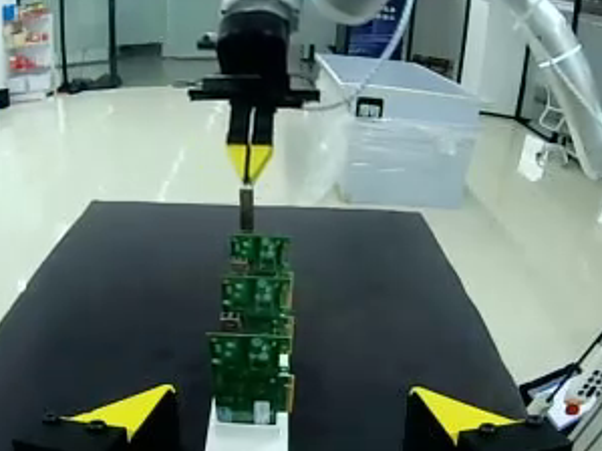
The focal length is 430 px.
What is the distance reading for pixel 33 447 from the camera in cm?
6.4

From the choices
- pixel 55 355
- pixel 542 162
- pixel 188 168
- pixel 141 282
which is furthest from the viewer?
pixel 542 162

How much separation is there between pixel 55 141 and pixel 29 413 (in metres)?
3.790

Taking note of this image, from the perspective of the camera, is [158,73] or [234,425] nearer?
[234,425]

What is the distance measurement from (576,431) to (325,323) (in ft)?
2.003

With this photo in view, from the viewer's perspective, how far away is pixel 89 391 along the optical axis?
409mm

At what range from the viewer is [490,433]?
0.078m

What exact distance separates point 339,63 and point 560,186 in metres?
2.335

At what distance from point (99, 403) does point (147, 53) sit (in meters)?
5.722

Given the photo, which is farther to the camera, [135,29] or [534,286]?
[135,29]

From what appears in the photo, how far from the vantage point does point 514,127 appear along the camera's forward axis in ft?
17.427

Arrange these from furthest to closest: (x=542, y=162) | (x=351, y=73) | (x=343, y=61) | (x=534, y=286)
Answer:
(x=542, y=162) → (x=343, y=61) → (x=351, y=73) → (x=534, y=286)

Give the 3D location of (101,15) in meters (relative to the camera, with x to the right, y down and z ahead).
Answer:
(-2.741, -2.913, 4.864)

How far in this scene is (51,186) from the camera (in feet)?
8.680

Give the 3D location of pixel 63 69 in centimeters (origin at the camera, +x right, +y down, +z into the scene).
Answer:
(-339.8, -225.4, 510.0)

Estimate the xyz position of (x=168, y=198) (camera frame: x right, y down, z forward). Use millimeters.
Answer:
(-831, -173, 2565)

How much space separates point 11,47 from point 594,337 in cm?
705.4

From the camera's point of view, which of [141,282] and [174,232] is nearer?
[141,282]

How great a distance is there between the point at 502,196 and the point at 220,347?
10.406 feet

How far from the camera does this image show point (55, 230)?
2132 millimetres

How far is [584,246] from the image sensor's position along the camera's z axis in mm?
2407

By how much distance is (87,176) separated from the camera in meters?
2.807

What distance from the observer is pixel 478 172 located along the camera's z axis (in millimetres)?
3450
